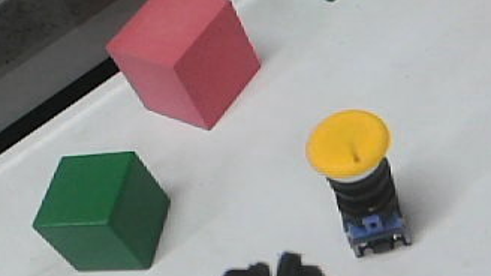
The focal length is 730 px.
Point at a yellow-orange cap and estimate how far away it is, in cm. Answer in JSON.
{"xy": [348, 144], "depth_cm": 32.1}
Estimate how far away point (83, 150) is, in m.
0.50
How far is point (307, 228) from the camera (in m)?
0.39
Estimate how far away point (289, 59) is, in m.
0.48
